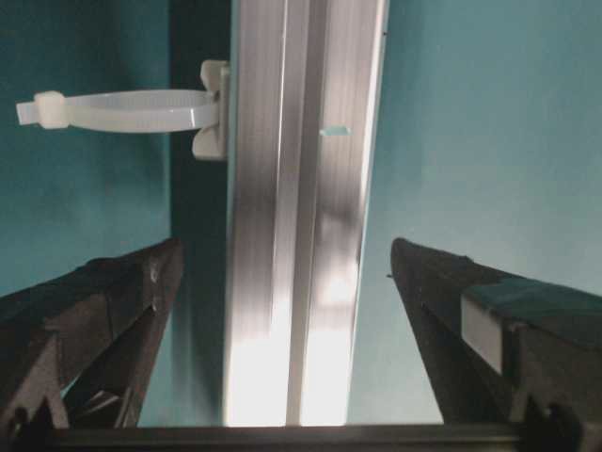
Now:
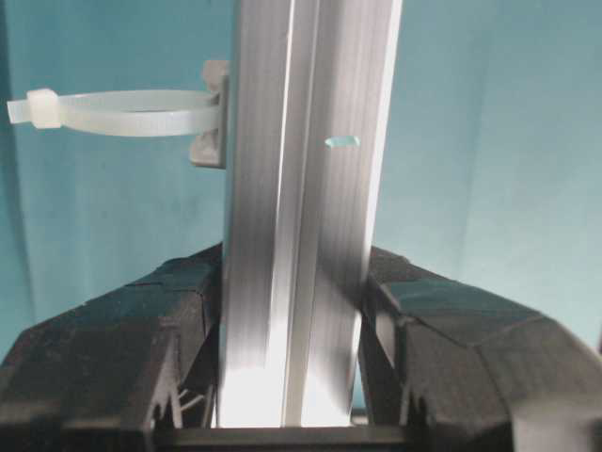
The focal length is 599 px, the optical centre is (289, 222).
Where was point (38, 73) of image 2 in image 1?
out of view
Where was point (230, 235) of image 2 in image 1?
moved
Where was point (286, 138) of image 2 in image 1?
moved
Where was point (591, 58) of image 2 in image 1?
out of view
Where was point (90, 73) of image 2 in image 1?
out of view
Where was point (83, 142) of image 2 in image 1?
out of view
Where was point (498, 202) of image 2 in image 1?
out of view
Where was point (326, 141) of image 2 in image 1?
moved
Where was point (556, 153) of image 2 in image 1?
out of view
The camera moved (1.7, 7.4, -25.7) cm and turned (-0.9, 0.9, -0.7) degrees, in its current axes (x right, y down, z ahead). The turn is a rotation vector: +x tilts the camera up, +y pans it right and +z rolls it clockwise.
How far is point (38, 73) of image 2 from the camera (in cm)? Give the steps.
Match in image 1: out of view, so can't triangulate
Depth by eye ≈ 40.2 cm
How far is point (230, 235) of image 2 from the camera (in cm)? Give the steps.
Match in image 1: it moved, so can't triangulate
Depth by eye ≈ 12.0 cm
